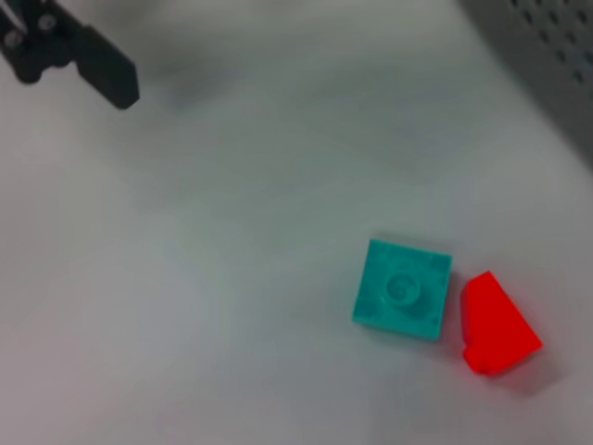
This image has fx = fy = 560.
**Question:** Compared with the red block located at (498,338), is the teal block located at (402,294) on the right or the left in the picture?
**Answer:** left

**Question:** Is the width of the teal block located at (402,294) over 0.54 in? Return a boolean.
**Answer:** True

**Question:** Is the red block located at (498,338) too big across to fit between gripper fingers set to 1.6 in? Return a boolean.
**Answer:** False

